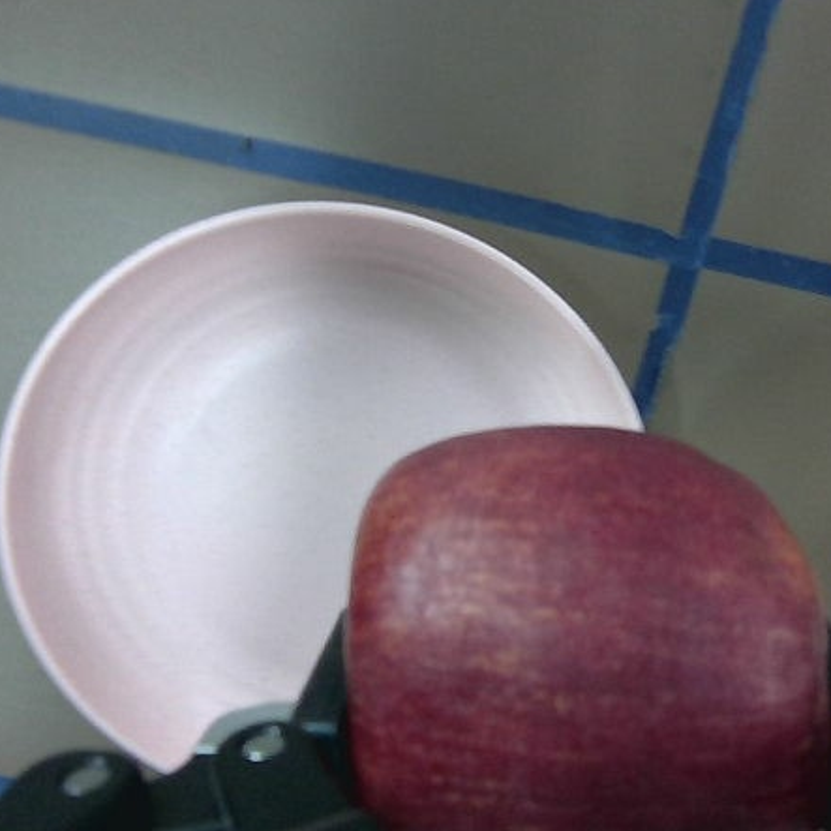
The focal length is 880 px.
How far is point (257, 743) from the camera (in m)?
0.107
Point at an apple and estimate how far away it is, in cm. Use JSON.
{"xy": [586, 651], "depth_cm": 10.5}
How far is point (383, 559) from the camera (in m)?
0.118
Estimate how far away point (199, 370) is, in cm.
27.4
